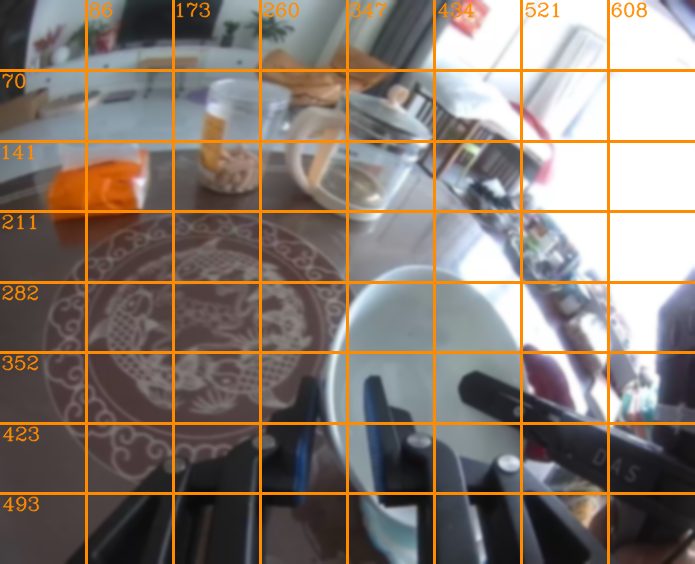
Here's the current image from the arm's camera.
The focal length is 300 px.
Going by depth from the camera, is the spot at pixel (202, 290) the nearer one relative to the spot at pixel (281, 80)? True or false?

true

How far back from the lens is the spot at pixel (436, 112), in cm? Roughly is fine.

The spot at pixel (436, 112) lies at roughly 193 centimeters from the camera.

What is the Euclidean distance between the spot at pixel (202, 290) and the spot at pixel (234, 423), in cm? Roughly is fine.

The spot at pixel (202, 290) and the spot at pixel (234, 423) sit about 14 centimeters from each other.

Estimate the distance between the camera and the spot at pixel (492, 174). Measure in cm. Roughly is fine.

The spot at pixel (492, 174) lies at roughly 296 centimeters from the camera.

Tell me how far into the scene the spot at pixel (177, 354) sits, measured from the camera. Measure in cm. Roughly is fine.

As far as I can tell, the spot at pixel (177, 354) is 24 centimeters from the camera.

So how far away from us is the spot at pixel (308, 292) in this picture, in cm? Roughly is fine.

The distance between the lens and the spot at pixel (308, 292) is 35 centimeters.

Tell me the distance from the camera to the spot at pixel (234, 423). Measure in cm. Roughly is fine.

From the viewpoint of this photo, the spot at pixel (234, 423) is 22 centimeters away.

